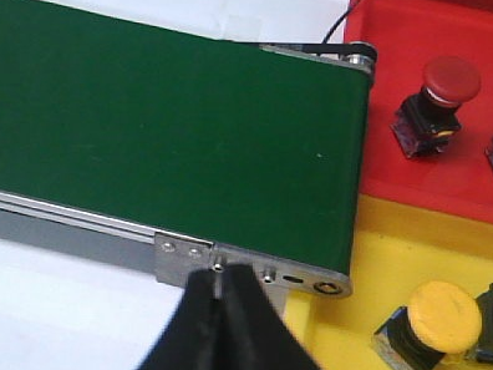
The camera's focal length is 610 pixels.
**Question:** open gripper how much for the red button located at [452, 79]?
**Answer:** I'd put it at 3.7 centimeters.

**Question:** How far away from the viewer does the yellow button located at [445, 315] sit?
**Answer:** Somewhere near 31.9 centimeters.

